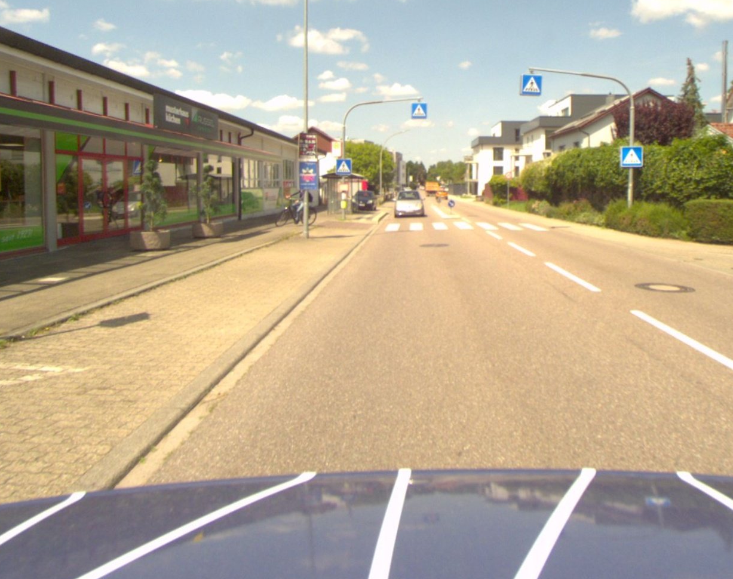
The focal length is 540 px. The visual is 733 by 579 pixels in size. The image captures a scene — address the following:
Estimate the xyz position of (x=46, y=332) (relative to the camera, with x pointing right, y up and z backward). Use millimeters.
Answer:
(-3441, -408, -6344)

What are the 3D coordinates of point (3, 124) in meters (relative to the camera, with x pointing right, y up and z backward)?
(-5.38, 2.50, -8.26)

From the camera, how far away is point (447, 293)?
340 inches

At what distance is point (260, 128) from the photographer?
26155 millimetres

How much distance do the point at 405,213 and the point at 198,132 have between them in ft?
56.1

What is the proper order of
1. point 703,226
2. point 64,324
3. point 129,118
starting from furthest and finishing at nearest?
point 129,118 → point 703,226 → point 64,324

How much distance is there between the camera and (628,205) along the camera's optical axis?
19.9 meters

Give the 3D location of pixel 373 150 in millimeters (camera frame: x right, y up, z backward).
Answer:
(1090, 17364, -66204)

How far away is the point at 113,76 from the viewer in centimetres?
1338

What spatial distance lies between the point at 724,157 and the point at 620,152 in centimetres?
667

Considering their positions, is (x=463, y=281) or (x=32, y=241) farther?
(x=32, y=241)

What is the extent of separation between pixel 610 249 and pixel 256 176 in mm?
19527

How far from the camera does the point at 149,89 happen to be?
1515 cm

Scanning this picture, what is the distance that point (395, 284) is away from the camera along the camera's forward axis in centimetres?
979

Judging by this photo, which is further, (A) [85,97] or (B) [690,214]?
(B) [690,214]

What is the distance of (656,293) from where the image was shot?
838 cm

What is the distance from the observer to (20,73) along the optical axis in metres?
11.4

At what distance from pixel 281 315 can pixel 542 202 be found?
27300mm

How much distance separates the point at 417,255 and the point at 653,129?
756 inches

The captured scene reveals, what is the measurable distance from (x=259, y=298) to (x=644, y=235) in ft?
47.2

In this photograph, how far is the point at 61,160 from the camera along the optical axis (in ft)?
42.6

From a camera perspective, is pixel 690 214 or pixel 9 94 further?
pixel 690 214

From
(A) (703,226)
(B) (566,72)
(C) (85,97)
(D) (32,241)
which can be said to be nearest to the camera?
(D) (32,241)
